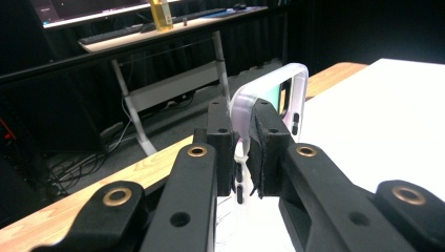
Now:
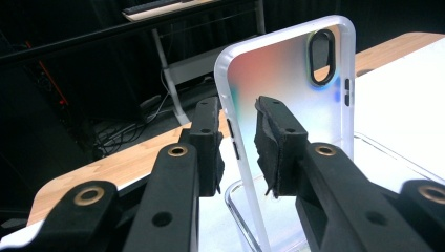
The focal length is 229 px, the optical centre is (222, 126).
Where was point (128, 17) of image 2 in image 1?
[86, 48]
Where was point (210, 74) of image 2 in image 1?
[174, 99]
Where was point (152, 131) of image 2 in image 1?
[114, 161]
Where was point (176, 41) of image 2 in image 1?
[137, 68]
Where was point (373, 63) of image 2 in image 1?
[313, 91]
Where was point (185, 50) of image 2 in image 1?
[146, 77]
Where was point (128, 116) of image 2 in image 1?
[87, 146]
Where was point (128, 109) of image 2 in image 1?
[87, 140]
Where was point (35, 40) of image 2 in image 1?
out of view
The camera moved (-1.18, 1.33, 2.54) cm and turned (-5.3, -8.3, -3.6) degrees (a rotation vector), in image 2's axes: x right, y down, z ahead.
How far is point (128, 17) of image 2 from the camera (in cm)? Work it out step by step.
Same point in image 1: (86, 48)
Lens distortion: small
With the camera's turn undone = (86, 48) rotated by (5.3, 8.3, 3.6) degrees = (129, 23)
Disparity in y = 23 − 17 = 6 px, too small to triangulate
Depth ≈ 105.4 cm
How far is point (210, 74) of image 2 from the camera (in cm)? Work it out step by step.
Same point in image 1: (174, 99)
Lens distortion: small
With the camera's turn undone = (174, 99) rotated by (5.3, 8.3, 3.6) degrees = (210, 76)
Disparity in y = 76 − 74 = 2 px, too small to triangulate
Depth ≈ 199.0 cm
